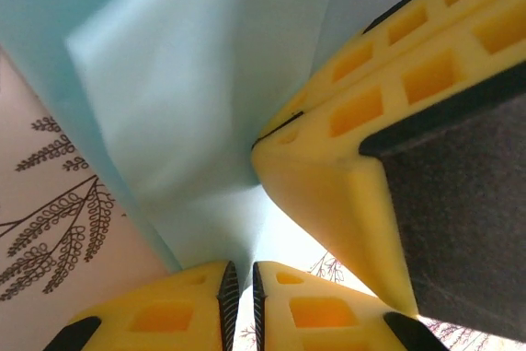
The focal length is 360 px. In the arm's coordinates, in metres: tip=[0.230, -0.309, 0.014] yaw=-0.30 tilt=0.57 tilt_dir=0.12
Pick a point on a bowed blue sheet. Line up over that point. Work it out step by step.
Bowed blue sheet: at (161, 38)
Spot straight below the gripper: (239, 274)
Gap right in the picture ≈ -0.018 m
Gap up in the picture ≈ 0.059 m
Picture right, in the arm's axes = (cos(yaw), sin(yaw)) = (cos(-0.30), sin(-0.30)) = (0.955, -0.296)
Picture up, in the arm's axes = (-sin(yaw), cos(yaw)) = (0.296, 0.955)
Move = gap right * picture right + gap up * picture up = -0.018 * (0.955, -0.296) + 0.059 * (0.296, 0.955) = (0.000, 0.062) m
New position = tip + move = (0.230, -0.309) + (0.000, 0.062) = (0.230, -0.247) m
Length of the move = sqrt(0.000^2 + 0.062^2) = 0.062 m
Lined up before moving (within 0.02 m)? 0.062 >= 0.02, so no
